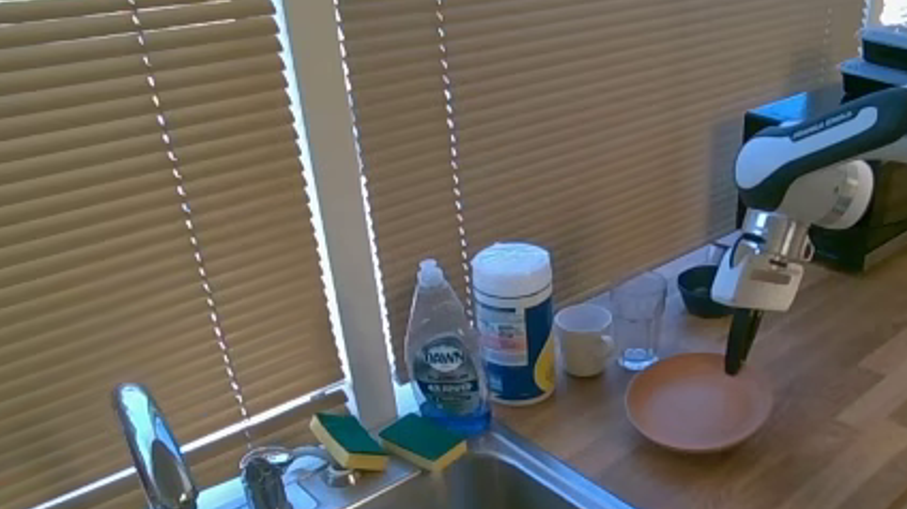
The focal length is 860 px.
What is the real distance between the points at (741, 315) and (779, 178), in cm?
23.8
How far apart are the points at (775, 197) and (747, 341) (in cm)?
24.7
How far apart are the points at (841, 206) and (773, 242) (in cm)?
11.3
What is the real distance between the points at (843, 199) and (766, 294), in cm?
18.5
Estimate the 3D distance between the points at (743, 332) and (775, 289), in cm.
7.8
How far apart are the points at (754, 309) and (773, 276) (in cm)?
5.2
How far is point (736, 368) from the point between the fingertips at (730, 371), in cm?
1.4
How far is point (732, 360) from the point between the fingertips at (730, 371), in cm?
2.0
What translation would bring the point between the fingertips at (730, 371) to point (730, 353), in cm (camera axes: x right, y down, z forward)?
-0.2, -2.4, -1.3
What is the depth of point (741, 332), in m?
1.17
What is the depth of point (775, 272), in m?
1.17
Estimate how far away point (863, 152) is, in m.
0.90
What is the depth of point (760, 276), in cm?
113.9
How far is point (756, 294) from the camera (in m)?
1.14
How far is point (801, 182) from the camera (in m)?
0.98
